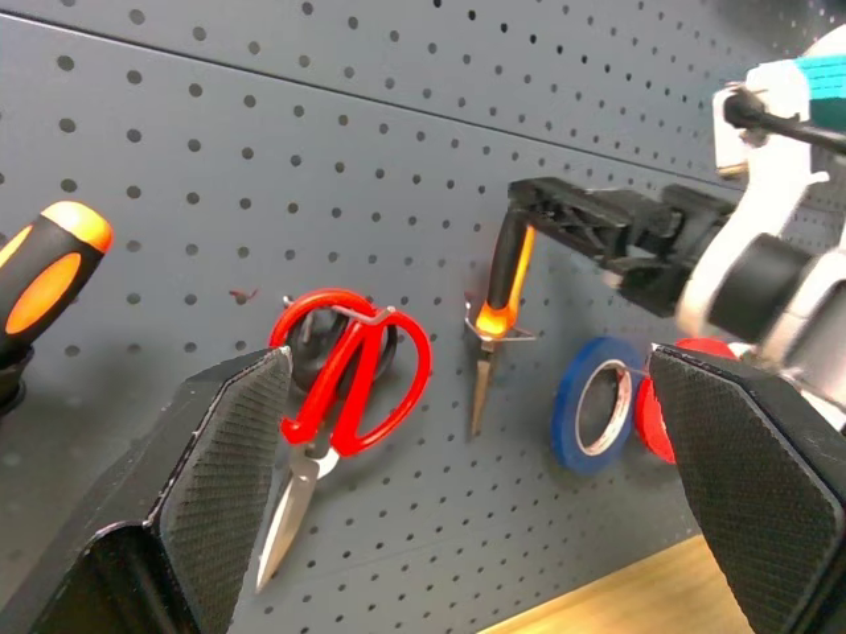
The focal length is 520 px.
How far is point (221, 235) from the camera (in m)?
0.253
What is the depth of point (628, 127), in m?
0.397
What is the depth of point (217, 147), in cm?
24.3
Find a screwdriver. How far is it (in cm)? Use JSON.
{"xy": [516, 241], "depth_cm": 28.6}
